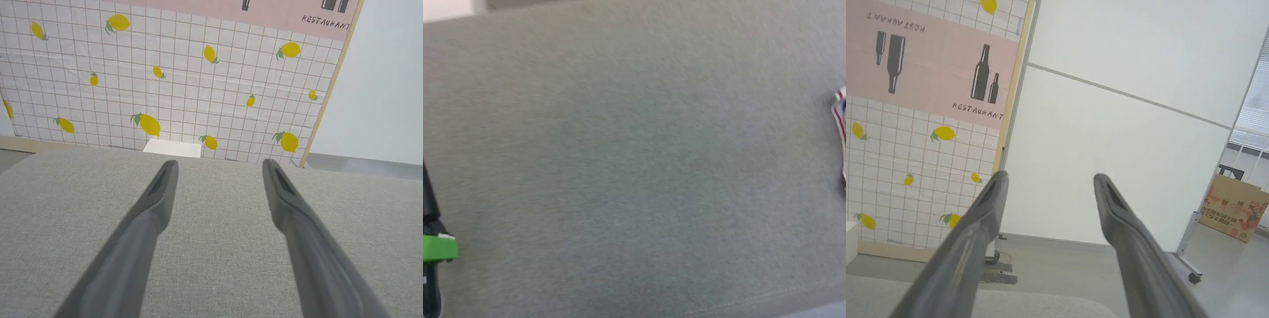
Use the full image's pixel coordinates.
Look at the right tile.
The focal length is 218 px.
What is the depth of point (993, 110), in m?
0.785
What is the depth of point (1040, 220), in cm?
111.5
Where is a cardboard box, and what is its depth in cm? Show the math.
Location: (1235, 207)
Edge pixels: (1224, 233), (1245, 182)
Apparent size = √((1245 − 1224)² + (233 − 182)²) = 55 px
True size ≈ 48.3 cm
Distance = focal length × true size / apparent size = 218 × 48.3 / 55 = 191.4 cm
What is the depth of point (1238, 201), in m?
1.850
